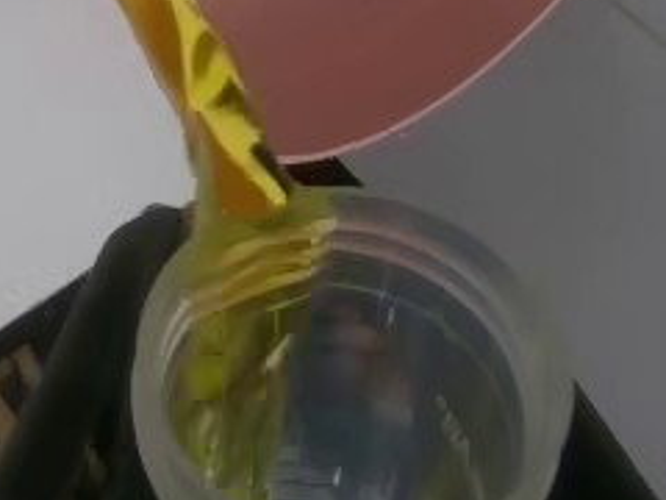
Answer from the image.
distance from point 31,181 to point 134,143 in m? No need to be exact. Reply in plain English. A straight line from point 31,181 to point 134,143 would be 0.04 meters long.
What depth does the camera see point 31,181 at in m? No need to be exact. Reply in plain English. Point 31,181 is at a depth of 0.30 meters.
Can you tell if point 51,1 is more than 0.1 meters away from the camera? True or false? True.
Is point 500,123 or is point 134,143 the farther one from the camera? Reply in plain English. Of point 500,123 and point 134,143, the one farther from the camera is point 500,123.
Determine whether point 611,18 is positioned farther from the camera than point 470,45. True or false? True.
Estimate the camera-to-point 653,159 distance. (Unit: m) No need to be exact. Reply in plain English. The range from the camera to point 653,159 is 0.44 meters.
